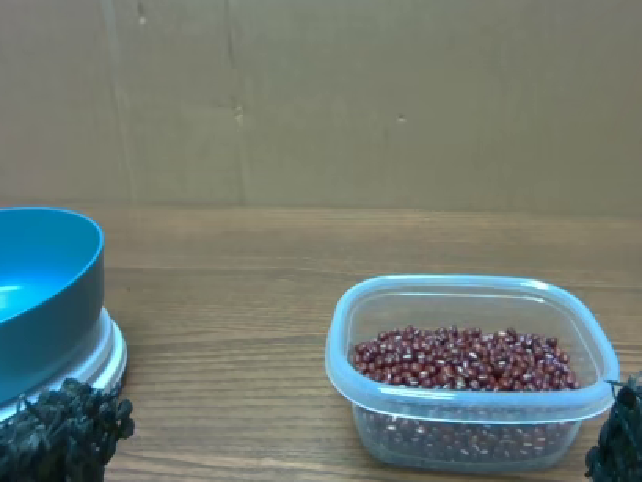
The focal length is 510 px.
At what distance from the camera does the surface at (492,113) appear in cm?
approx. 57 centimetres

What is the distance between the camera and the surface at (390,437) in cm?
approx. 28 centimetres

distance camera the surface at (341,168)
I need it in cm.
approx. 62 centimetres

Depth check: is the surface at (295,454) in front of the surface at (305,181) from the camera's point of view? (Y/N)
Y

the surface at (18,368) further from lens than the surface at (179,275)
(Y/N)
N

